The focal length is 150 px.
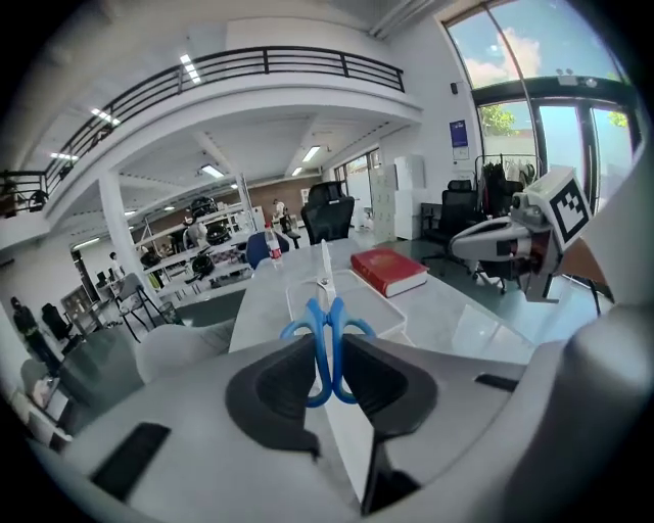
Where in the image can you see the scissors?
(329,338)

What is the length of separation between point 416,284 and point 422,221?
295.5cm

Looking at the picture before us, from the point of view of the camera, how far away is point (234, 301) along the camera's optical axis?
1.986 meters

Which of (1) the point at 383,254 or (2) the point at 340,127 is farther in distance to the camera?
(2) the point at 340,127

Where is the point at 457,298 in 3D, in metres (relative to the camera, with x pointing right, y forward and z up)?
(0.384, 0.371, -0.111)

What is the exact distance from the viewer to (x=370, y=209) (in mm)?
4477

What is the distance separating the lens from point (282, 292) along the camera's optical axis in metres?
0.566

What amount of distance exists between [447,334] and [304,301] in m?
0.347

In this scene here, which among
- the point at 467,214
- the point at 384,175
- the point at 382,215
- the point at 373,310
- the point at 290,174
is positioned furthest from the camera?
the point at 290,174

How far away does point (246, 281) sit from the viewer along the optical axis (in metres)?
2.570

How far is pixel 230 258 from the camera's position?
2.419 metres

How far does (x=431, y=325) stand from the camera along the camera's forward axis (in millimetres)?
320

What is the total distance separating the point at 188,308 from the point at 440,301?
2950 mm

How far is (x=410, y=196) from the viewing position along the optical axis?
260.3cm

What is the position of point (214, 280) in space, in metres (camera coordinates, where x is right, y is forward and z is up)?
(-2.421, 2.876, -0.413)

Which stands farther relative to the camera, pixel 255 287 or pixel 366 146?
pixel 366 146

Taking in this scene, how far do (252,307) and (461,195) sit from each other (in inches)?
101.74

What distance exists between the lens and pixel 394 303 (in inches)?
16.43
